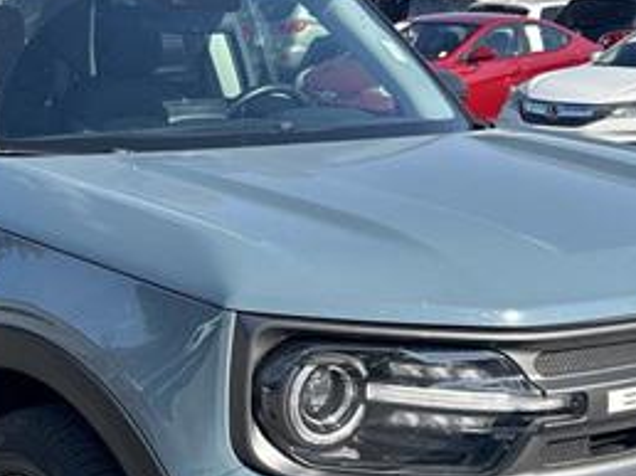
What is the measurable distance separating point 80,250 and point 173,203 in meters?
0.21

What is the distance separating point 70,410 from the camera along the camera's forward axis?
2.61m

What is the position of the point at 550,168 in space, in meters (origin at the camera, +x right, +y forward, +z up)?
(0.56, 3.18, 0.17)

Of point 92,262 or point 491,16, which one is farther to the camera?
point 491,16

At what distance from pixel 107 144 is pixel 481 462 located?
4.28 feet

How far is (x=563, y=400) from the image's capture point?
2.29 metres

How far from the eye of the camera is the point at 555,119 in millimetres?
11513

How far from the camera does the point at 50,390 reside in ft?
8.78

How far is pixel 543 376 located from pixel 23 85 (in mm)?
1570

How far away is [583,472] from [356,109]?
1.63 metres

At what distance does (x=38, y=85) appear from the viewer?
3.20 metres

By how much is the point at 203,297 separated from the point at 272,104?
1.38 meters

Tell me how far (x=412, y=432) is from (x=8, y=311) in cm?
91

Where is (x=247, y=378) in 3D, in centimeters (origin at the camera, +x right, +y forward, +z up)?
(-12, 222, -24)

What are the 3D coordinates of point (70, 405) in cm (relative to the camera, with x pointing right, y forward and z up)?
(-50, 259, -34)

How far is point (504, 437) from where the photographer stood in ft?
7.45

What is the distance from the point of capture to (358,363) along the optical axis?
226 cm

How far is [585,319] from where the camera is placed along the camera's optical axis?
7.54 ft

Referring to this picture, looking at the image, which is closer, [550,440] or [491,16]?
[550,440]

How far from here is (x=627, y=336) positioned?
2.37 meters
